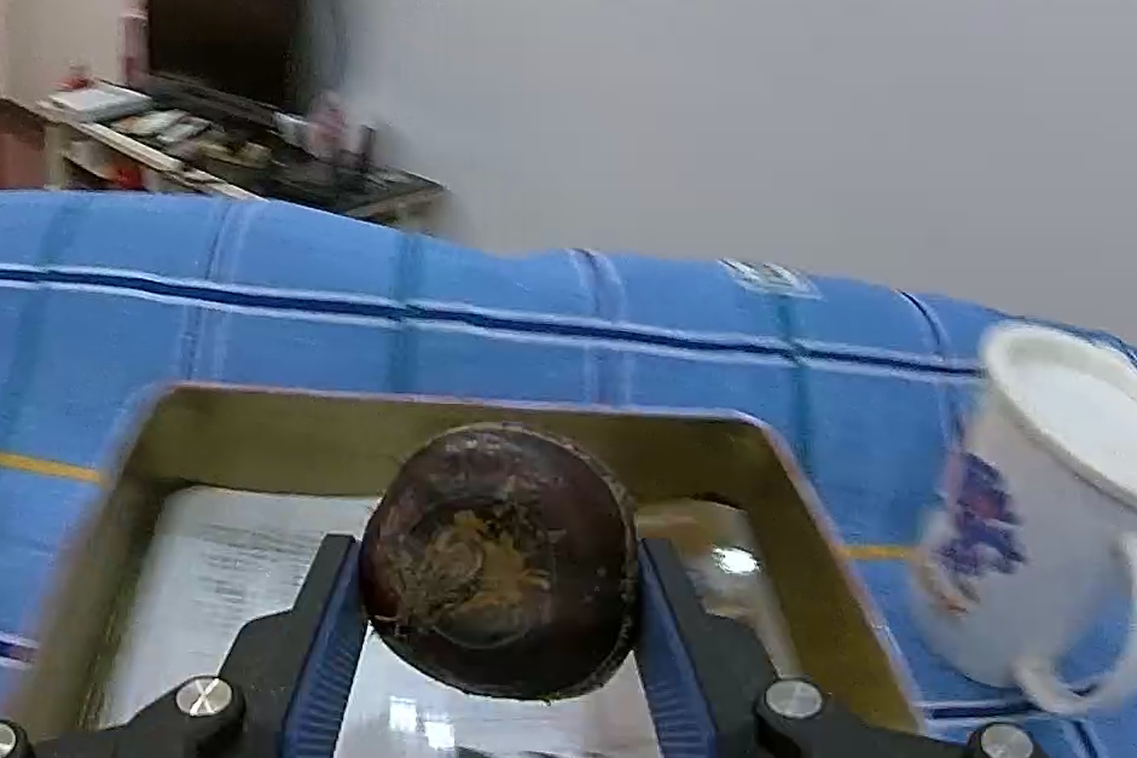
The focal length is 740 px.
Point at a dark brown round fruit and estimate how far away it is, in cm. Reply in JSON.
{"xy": [499, 544], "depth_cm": 10.6}
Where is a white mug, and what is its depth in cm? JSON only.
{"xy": [1071, 473], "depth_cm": 15.6}
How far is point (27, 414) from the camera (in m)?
0.250
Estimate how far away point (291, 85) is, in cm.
159.8
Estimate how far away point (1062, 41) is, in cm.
73.2
